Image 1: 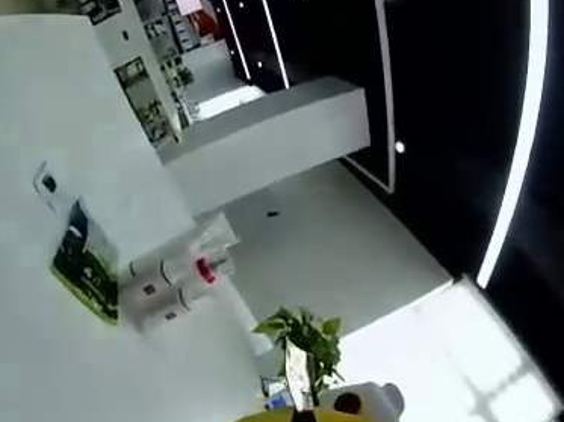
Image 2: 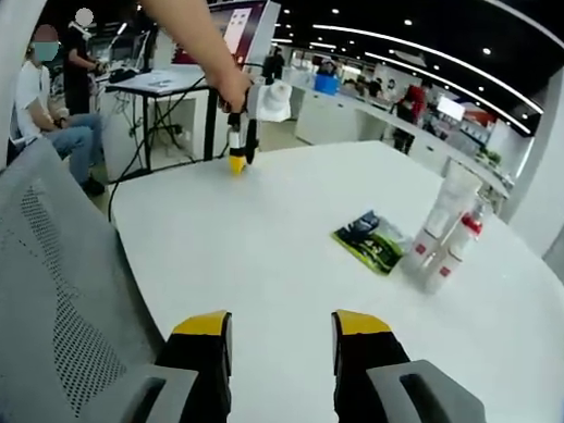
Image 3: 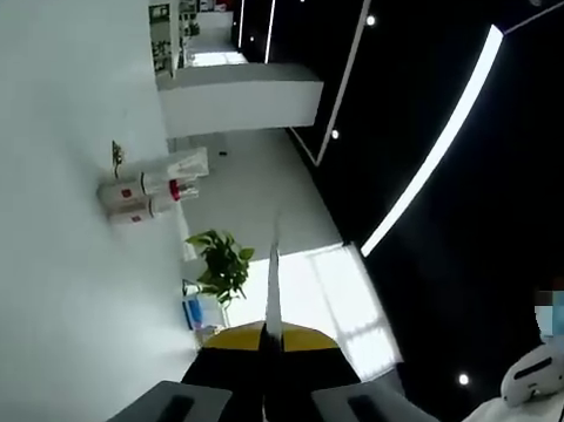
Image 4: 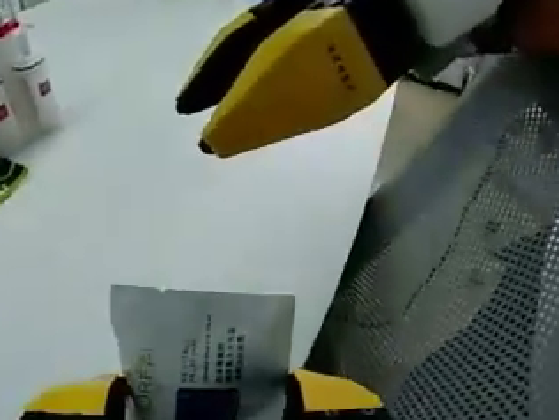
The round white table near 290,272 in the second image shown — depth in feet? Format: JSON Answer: {"answer_ft": 1.0}
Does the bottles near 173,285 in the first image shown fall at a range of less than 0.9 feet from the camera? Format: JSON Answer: {"answer": false}
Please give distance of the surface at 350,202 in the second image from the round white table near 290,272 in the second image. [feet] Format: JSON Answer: {"answer_ft": 0.9}
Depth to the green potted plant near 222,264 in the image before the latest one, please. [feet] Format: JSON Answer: {"answer_ft": 3.9}
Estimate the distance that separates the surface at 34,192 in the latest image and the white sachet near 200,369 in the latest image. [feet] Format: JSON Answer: {"answer_ft": 0.8}
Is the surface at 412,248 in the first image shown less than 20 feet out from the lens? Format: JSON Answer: {"answer": true}
